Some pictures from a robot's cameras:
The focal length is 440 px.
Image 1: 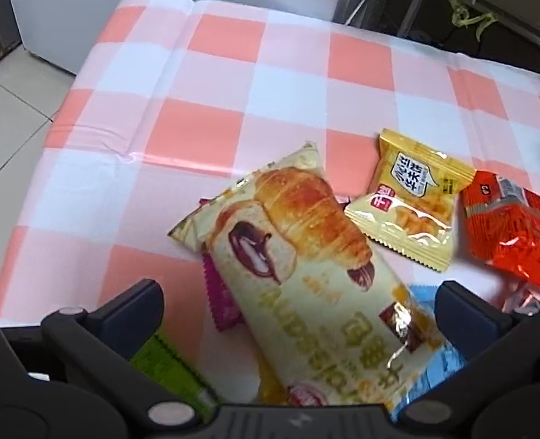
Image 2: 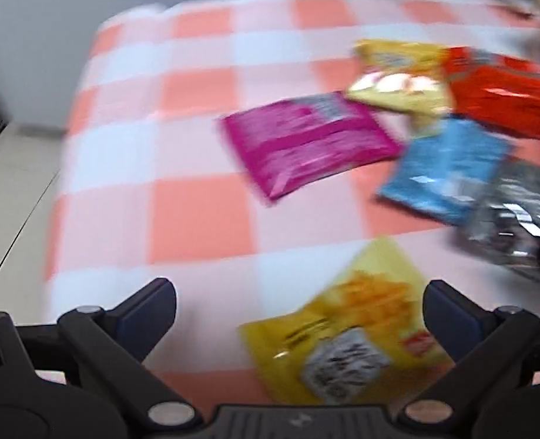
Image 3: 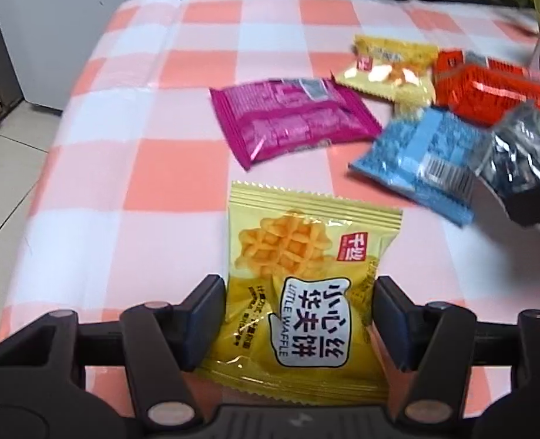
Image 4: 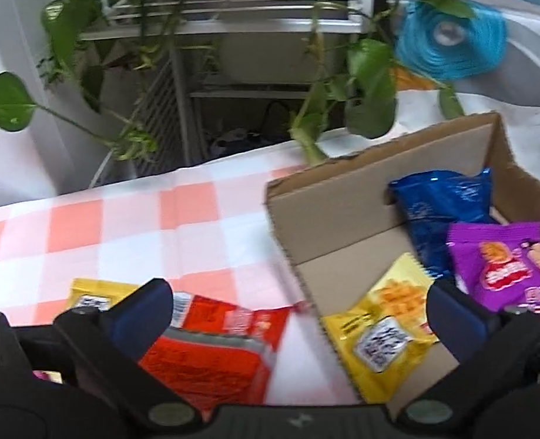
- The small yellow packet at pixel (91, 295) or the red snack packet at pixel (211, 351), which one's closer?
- The red snack packet.
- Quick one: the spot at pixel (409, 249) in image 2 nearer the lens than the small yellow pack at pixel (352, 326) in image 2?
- No.
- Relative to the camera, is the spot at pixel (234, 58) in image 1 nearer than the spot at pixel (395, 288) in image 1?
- No.
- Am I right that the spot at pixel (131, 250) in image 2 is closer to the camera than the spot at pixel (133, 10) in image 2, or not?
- Yes.
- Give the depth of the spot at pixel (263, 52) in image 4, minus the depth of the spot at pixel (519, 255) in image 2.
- 38.9 centimetres.
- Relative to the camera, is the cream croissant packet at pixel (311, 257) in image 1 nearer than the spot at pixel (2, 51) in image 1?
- Yes.
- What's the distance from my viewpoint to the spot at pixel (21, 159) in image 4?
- 38.0 centimetres.
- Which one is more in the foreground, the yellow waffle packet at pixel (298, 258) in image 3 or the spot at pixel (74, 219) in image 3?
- The yellow waffle packet at pixel (298, 258) in image 3.
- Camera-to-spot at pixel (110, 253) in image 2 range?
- 21.8 centimetres.
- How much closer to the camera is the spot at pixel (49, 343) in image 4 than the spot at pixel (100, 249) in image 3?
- 11.9 centimetres.
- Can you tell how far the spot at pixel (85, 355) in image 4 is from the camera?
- 8.4 centimetres.
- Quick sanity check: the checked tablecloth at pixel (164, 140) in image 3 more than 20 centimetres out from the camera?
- Yes.
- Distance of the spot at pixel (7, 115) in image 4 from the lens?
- 27.9 centimetres.
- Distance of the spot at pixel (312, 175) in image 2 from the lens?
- 23.2 centimetres.
